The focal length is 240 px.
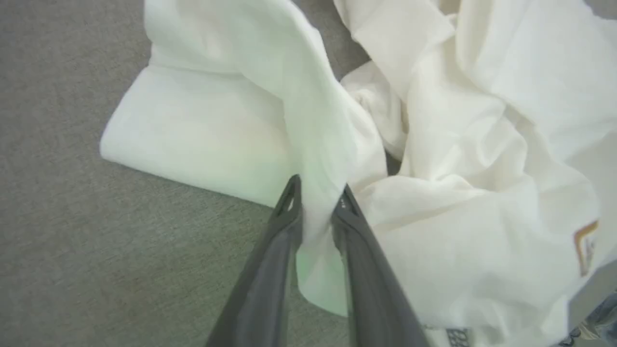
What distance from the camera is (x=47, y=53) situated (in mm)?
118
